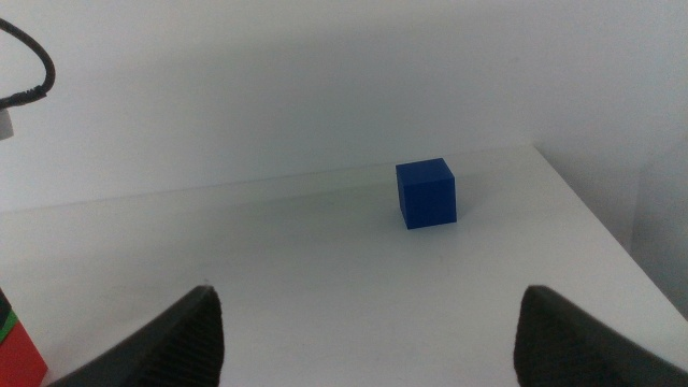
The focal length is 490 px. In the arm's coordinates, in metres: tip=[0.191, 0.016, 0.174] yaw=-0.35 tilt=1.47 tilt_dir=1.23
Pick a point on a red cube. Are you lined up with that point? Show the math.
Red cube: pixel (16, 349)
Going straight down, the gripper lands: below the picture
Error right in the picture: about -0.254 m
Error up in the picture: about 0.164 m
Picture right, in the arm's axes = (cos(yaw), sin(yaw)) = (cos(-0.35), sin(-0.35)) = (0.939, -0.343)
Picture up, in the arm's axes = (-sin(yaw), cos(yaw)) = (0.343, 0.939)
Move = error right * picture right + error up * picture up = -0.254 * (0.939, -0.343) + 0.164 * (0.343, 0.939) = (-0.182, 0.241) m
Goal = tip + move = (0.191, 0.016) + (-0.182, 0.241) = (0.009, 0.257) m
Length of the move = sqrt((-0.182)^2 + 0.241^2) = 0.302 m
Lined up (within 0.02 m)? 0.302 >= 0.02, so no
